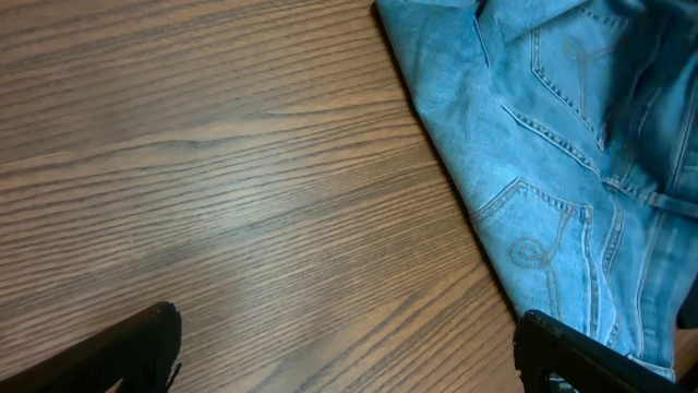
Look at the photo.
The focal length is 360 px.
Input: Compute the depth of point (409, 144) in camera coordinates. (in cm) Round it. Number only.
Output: 30
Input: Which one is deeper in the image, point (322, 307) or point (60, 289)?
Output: point (322, 307)
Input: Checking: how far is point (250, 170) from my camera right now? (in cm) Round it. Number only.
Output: 24
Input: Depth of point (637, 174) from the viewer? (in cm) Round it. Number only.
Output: 34
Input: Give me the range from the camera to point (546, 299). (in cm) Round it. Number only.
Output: 28
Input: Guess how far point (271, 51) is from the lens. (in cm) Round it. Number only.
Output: 27
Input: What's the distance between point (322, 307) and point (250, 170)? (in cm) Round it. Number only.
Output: 11
